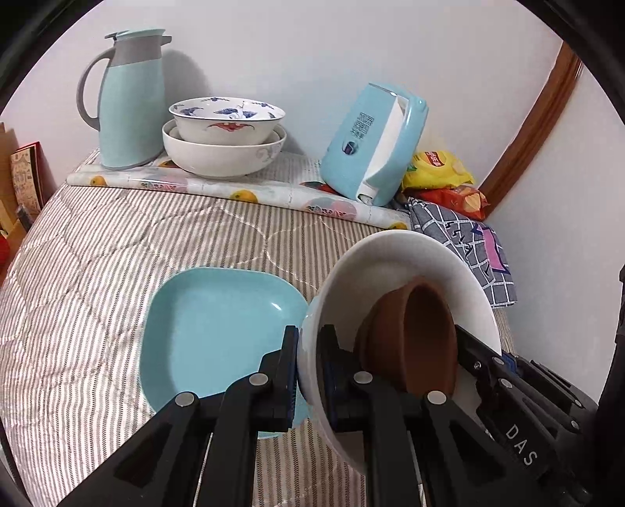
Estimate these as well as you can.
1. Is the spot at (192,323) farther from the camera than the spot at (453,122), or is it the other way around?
The spot at (453,122) is farther.
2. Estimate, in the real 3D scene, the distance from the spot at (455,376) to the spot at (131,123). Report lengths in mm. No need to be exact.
I get 466 millimeters.
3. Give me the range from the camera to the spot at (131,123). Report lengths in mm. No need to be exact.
Estimated at 233 millimeters.
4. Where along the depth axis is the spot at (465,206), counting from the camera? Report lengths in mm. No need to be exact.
Estimated at 375 millimeters.
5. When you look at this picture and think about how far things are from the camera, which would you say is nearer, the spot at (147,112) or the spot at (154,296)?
The spot at (154,296), by the look of it.
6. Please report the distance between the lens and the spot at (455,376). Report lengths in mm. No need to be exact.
108 millimeters, roughly.
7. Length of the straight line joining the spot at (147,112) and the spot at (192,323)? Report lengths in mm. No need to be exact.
Roughly 325 millimeters.
